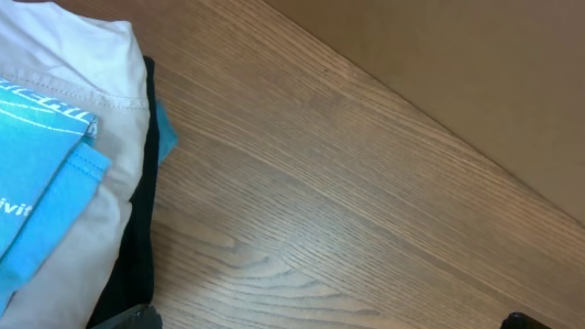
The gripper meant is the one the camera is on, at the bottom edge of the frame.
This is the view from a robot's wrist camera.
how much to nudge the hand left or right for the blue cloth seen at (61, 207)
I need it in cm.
My estimate is 15.9 centimetres to the left.
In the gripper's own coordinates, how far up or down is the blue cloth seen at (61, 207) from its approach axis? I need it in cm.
The gripper's vertical error to the blue cloth seen at (61, 207), expressed in its own frame, is 2.4 centimetres down.
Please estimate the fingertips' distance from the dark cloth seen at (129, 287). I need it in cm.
24.8 centimetres.
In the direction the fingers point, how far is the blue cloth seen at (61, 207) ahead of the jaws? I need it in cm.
The blue cloth seen at (61, 207): 11.3 centimetres.
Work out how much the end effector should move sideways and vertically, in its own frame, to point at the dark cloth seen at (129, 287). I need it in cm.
It's 16.1 centimetres to the left and 11.5 centimetres down.
